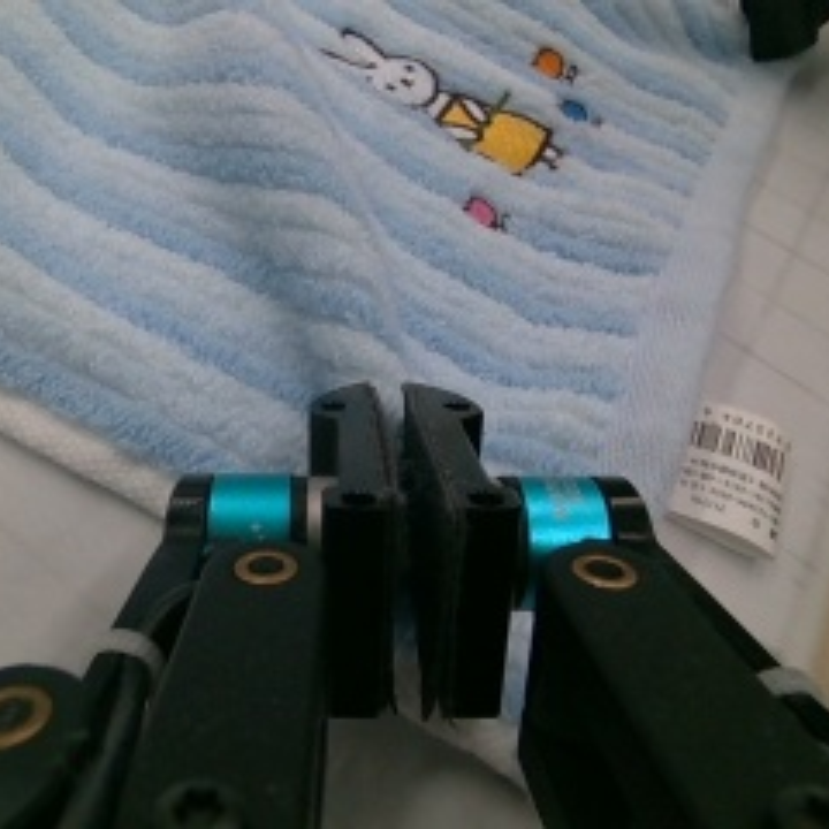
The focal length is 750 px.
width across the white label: 2 centimetres
